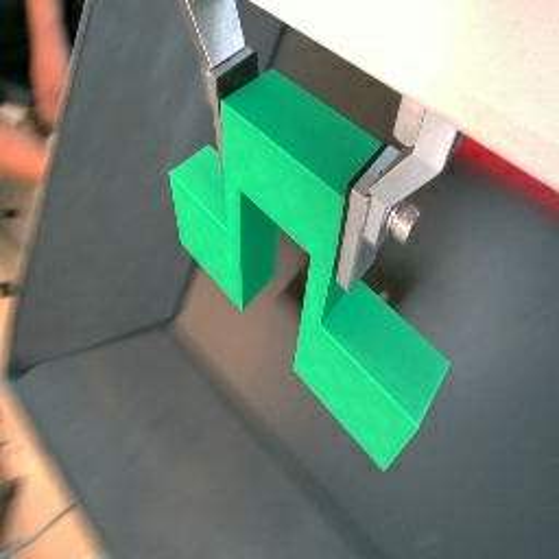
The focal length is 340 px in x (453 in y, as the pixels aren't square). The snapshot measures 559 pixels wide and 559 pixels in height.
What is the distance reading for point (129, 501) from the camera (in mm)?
427

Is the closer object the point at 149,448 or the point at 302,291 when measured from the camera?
the point at 302,291

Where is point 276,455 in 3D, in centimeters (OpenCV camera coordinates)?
(0.4, 17.9, 46.0)

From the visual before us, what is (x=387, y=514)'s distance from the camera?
0.406m

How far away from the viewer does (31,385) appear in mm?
487

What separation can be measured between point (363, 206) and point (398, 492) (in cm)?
37.9

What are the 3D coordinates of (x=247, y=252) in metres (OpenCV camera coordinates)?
(-0.014, -0.011, 0.180)

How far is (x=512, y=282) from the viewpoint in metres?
0.346

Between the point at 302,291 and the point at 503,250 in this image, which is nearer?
the point at 503,250

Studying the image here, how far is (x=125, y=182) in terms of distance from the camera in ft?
1.495

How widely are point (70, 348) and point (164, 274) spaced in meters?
0.164

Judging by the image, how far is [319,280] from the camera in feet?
0.448

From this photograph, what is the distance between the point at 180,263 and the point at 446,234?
1.169 ft

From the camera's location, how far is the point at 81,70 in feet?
1.331

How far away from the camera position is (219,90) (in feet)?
0.438

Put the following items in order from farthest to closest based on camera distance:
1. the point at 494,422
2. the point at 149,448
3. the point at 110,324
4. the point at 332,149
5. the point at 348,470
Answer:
the point at 110,324 > the point at 149,448 > the point at 348,470 > the point at 494,422 > the point at 332,149

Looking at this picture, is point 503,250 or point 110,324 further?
point 110,324

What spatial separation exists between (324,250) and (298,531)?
37.9 cm

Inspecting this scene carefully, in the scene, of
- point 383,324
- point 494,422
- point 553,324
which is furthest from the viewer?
point 494,422

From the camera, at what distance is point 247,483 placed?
0.441 meters

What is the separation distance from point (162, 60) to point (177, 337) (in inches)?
11.74

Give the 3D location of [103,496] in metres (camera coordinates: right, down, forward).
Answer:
(-0.215, 0.207, 0.428)

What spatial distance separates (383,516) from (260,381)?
0.646 ft
